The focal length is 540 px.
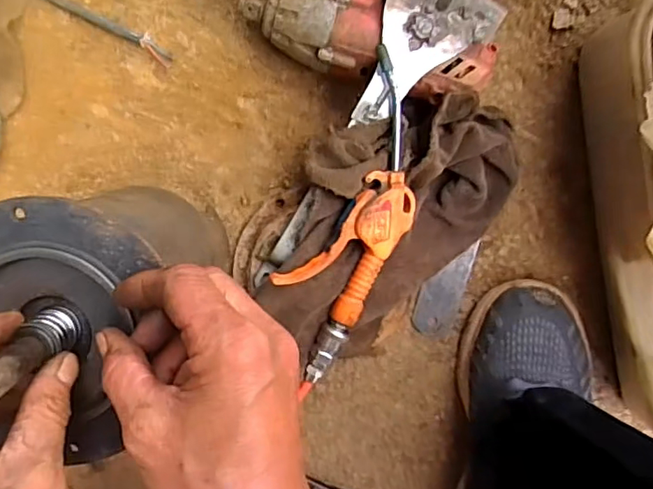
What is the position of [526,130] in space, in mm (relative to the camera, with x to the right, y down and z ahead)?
(165, -95, 470)

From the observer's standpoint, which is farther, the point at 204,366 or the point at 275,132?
the point at 275,132

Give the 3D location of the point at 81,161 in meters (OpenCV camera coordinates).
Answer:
(-0.212, -0.072, 0.454)

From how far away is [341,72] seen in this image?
1.359ft

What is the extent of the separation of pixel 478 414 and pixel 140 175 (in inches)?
13.62

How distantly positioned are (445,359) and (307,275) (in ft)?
0.588

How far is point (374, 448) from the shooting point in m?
0.519

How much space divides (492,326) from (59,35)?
43.0 centimetres

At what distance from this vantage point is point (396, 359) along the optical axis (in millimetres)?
502

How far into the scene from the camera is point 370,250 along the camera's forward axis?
1.378 ft

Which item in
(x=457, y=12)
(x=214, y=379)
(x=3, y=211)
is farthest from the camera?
(x=457, y=12)

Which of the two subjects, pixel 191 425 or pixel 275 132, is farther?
pixel 275 132

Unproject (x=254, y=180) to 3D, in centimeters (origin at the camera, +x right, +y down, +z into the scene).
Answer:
(-6.2, -5.5, 46.5)

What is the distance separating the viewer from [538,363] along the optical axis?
452mm

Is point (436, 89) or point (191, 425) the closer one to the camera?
point (191, 425)

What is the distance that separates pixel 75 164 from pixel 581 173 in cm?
43.2

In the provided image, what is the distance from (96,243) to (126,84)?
0.741 ft

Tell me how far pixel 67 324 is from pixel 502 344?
329 mm

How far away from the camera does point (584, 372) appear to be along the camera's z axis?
0.464 meters

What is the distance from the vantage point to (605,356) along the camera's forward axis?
0.513m

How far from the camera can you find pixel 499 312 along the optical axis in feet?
1.500

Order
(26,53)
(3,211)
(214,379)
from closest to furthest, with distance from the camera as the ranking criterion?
(214,379)
(3,211)
(26,53)

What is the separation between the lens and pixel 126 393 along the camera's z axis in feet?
0.760
